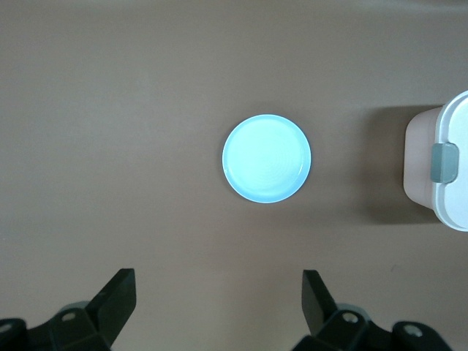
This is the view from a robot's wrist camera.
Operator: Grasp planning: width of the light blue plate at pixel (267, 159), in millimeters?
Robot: 186 millimeters
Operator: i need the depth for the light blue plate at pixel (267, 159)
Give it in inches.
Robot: 23.9 inches
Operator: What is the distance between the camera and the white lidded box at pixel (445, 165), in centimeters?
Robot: 45.8 centimeters
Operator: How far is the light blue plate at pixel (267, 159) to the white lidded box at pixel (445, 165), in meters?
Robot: 0.314 meters
